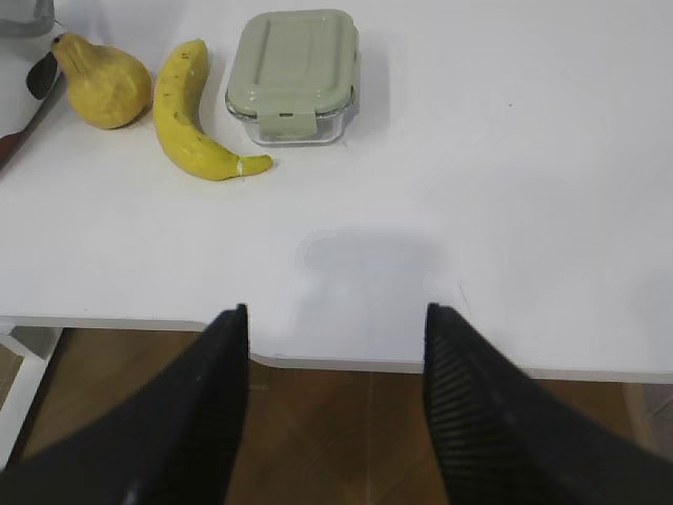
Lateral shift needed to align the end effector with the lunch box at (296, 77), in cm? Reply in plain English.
The off-center distance of the lunch box at (296, 77) from the gripper centerline is 2.4 cm to the left.
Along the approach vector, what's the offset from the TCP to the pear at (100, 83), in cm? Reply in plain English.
The remaining forward travel before the fingers are even with the pear at (100, 83) is 36.4 cm.
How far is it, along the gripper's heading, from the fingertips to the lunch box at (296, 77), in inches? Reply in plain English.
Only counting the approach direction, the lunch box at (296, 77) is forward of the fingertip plane by 13.1 in.
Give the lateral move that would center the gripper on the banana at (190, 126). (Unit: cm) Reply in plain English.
Centering the tool tip on the banana at (190, 126) calls for a sideways translation of 11.2 cm to the left.
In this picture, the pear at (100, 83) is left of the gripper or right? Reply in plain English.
Aligning the TCP with the pear at (100, 83) requires a shift to the left.
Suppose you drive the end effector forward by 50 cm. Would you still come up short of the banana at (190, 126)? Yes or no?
No.
